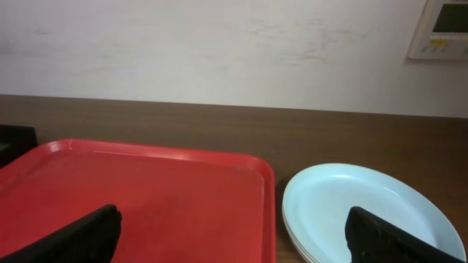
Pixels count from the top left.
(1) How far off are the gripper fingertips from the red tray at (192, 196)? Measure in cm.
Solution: The gap is 25.3 centimeters.
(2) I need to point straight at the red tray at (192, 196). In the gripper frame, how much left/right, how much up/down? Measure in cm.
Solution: It's 5.7 centimeters to the left and 15.2 centimeters down.
